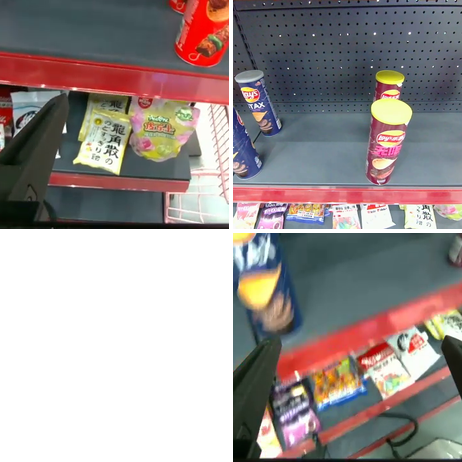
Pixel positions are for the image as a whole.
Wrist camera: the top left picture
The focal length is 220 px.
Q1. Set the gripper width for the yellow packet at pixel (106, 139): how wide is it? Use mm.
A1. around 117 millimeters

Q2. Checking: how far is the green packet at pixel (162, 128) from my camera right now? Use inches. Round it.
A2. around 22 inches

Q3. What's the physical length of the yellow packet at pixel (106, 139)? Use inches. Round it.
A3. around 7 inches

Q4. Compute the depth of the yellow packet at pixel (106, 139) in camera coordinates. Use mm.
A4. around 641 millimeters

